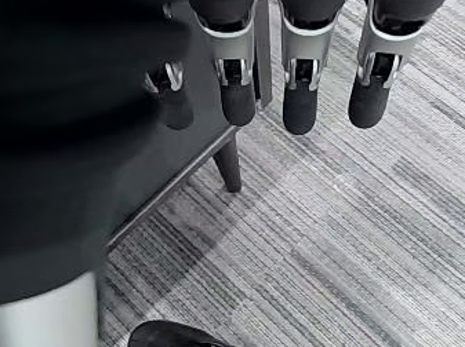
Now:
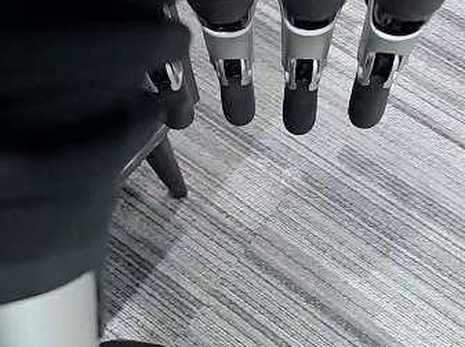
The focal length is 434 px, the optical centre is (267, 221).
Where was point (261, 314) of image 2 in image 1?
[301, 314]
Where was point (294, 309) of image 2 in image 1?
[334, 313]
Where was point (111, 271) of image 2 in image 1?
[163, 255]
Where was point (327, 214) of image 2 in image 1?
[377, 223]
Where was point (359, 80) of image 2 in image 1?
on the gripper
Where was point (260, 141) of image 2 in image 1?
[316, 144]
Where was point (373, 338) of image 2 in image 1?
out of view
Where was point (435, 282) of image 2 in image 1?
out of view
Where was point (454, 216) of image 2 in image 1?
out of view
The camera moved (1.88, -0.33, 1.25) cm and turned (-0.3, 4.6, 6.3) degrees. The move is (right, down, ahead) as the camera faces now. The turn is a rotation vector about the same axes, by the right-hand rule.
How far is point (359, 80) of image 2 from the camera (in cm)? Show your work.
Same point in image 1: it moves with the camera, so can't triangulate
Depth by eye ≈ 16.7 cm
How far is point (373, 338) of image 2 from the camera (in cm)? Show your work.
Same point in image 1: out of view, so can't triangulate
Depth by eye ≈ 55.8 cm
